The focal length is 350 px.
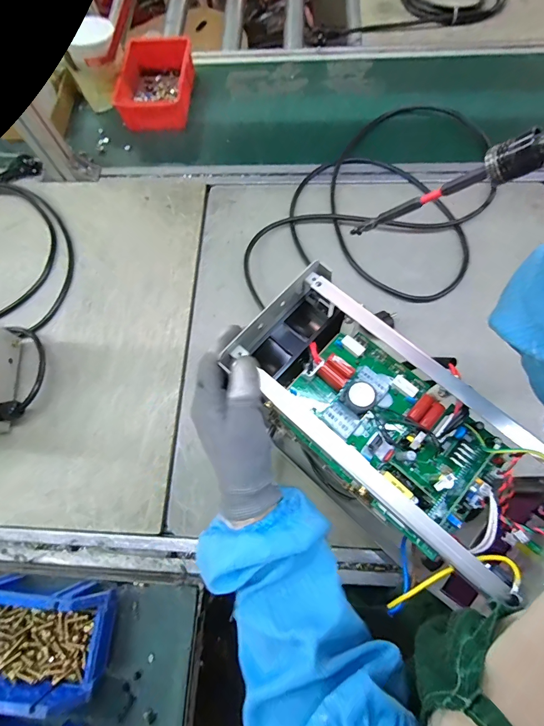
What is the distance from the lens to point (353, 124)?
2.291ft

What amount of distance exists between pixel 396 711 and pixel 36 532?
480 millimetres

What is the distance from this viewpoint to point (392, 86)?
72.1cm

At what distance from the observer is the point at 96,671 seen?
39.0 cm

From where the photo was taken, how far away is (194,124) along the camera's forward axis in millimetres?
723

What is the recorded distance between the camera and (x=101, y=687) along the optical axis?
0.404 m

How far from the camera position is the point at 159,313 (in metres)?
0.580

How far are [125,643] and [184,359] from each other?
367mm

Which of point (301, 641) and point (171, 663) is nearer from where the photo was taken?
point (301, 641)

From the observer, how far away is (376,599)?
0.479 meters

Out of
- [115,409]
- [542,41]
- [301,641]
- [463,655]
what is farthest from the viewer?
[542,41]

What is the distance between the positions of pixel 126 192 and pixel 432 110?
59.9cm

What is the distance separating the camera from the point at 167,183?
660 millimetres

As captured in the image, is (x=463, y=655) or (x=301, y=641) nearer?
(x=463, y=655)

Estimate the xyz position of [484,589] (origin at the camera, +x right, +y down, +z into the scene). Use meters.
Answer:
(0.141, 0.150, 0.233)

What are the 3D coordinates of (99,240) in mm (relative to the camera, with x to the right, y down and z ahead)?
(-312, -220, 634)

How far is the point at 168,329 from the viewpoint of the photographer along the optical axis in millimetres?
570

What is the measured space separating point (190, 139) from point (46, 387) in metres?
0.548

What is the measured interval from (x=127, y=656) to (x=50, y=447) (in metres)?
0.289

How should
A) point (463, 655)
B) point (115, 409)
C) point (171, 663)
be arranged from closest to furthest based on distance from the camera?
point (463, 655) < point (171, 663) < point (115, 409)

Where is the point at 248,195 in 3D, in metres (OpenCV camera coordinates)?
(-0.042, -0.309, 0.646)

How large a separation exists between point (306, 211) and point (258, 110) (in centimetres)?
26.8

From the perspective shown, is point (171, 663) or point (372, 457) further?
point (171, 663)
